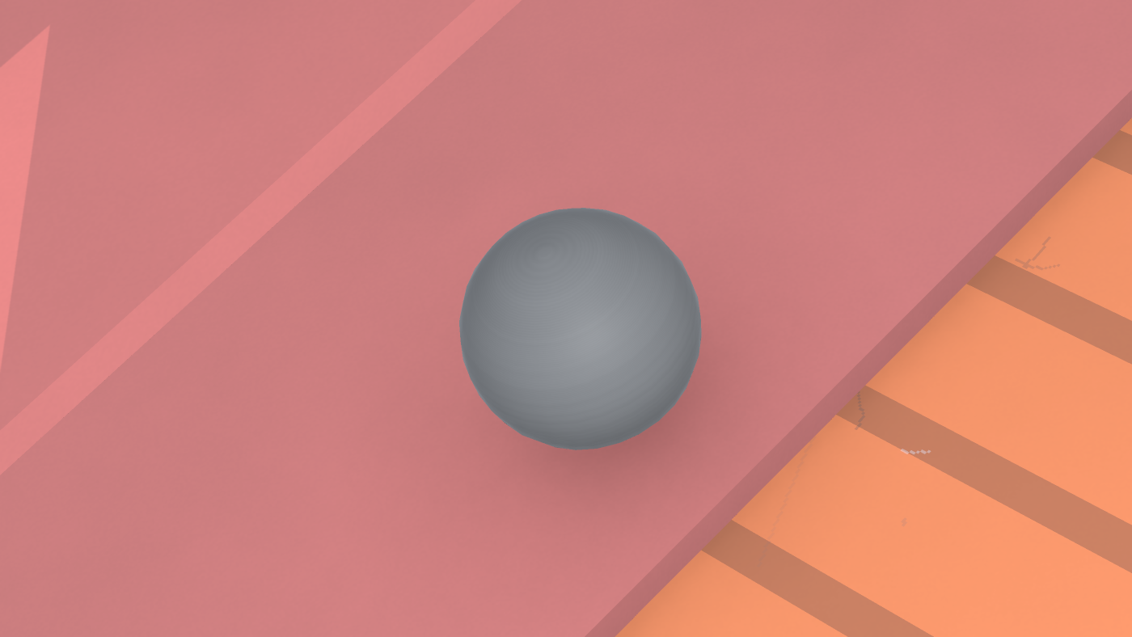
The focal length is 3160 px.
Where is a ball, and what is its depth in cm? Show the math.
Position in the image: (580, 328)
Opposite edges: (491, 411), (668, 246)
Size in pixels = √((668 - 491)² + (411 - 246)²) = 242 px
Actual size ≈ 4.3 cm
Distance = focal length × actual size / size in pixels = 3160 × 4.3 / 242 = 56.1 cm
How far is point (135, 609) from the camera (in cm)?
59.2
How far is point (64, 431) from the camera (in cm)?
62.7
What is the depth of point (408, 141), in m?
0.649
